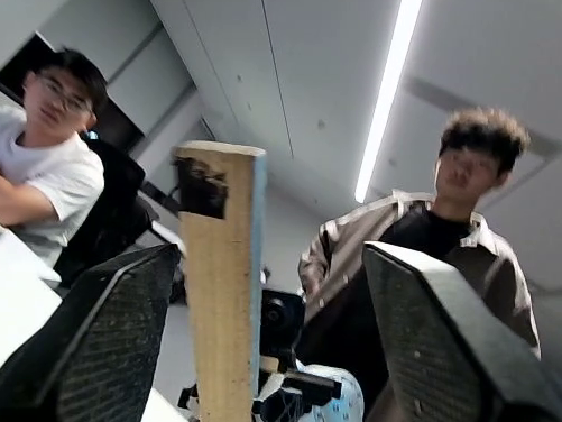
Could you estimate how far the spot at x=93, y=181 is from the camera? 105.6 cm, roughly.
What distance is the spot at x=452, y=146 from the camera at? It's about 90.8 cm away.
The spot at x=150, y=292 or the spot at x=205, y=239, which one's closer? It's the spot at x=150, y=292.
From where this photo was taken, how far away is the spot at x=334, y=299? Depth: 85.7 cm.
What is the distance between the camera and the spot at x=95, y=369? Looks like 5.7 cm.
Could you estimate how far the spot at x=267, y=359 is from the camera? Around 22.9 cm.
